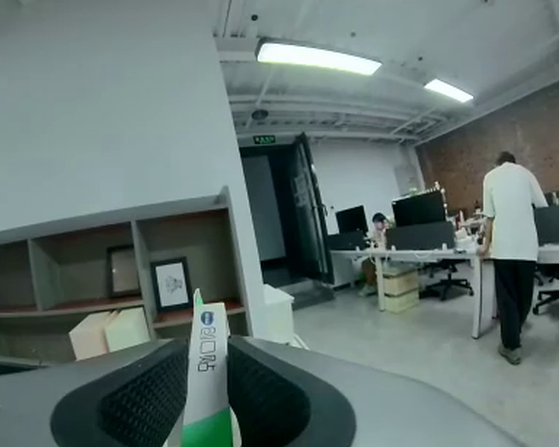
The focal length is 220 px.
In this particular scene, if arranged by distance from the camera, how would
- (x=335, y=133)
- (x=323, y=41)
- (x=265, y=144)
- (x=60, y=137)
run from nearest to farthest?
(x=60, y=137)
(x=323, y=41)
(x=265, y=144)
(x=335, y=133)

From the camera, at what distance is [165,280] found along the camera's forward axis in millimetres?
572

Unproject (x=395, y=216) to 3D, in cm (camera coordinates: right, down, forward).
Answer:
(130.5, -8.3, 249.8)

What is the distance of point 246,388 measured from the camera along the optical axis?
85 millimetres

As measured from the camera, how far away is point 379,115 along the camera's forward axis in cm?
335.9

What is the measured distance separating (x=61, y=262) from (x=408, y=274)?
3.166 metres

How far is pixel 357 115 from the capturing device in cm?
351.2

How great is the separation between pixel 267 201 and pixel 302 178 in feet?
2.474

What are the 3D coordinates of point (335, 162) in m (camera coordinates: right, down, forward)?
(0.994, -1.049, 3.898)

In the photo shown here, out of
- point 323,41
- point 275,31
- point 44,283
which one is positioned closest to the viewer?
point 44,283

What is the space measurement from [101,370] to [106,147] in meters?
0.744

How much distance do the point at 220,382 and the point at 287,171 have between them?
3.737 meters

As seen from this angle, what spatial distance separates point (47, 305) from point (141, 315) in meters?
0.301

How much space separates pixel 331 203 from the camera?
3745mm

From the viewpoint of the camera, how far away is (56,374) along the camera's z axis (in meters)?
0.038

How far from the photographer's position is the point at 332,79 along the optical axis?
99.29 inches

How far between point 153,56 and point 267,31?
147.5 centimetres

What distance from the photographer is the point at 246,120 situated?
2.748m

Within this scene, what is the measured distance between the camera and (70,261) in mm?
467

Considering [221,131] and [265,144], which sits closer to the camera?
[221,131]

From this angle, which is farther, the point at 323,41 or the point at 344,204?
the point at 344,204

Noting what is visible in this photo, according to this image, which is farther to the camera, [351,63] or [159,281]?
[351,63]

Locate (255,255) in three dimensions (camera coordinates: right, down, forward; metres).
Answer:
(-0.075, 0.103, 0.704)
